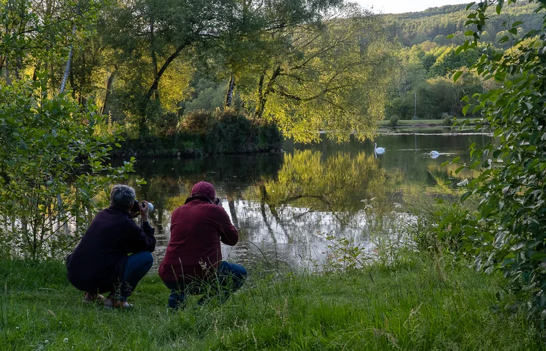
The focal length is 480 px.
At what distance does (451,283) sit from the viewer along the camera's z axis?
4.05 meters

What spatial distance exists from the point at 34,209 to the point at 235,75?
2368 cm

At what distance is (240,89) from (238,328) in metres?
26.0

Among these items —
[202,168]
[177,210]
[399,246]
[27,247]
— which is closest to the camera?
[177,210]

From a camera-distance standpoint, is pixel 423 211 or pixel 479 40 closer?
pixel 479 40

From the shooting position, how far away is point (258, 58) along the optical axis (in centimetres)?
2780

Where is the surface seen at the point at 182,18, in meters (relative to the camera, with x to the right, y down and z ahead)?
(-4.88, -8.48, 26.17)

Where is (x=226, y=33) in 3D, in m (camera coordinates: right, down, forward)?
(-2.64, -8.04, 27.50)

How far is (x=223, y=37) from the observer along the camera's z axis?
27609 millimetres

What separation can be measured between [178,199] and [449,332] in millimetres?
12640

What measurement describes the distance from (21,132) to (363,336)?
4.35 m

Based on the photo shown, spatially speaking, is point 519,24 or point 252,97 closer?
point 519,24

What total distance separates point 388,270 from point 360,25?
78.2 ft

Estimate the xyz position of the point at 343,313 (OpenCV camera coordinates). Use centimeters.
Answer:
(52, 102, 357)

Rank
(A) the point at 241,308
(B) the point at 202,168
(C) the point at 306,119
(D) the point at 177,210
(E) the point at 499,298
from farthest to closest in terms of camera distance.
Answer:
(C) the point at 306,119 > (B) the point at 202,168 > (D) the point at 177,210 > (A) the point at 241,308 > (E) the point at 499,298

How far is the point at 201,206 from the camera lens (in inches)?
193

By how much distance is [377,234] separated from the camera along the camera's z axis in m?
8.56

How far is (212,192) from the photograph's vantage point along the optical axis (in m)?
5.04

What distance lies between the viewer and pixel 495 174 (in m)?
3.05

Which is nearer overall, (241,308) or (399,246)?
(241,308)

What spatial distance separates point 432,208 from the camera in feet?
28.3

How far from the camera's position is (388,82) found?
29312 millimetres

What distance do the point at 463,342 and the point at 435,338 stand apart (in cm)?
17
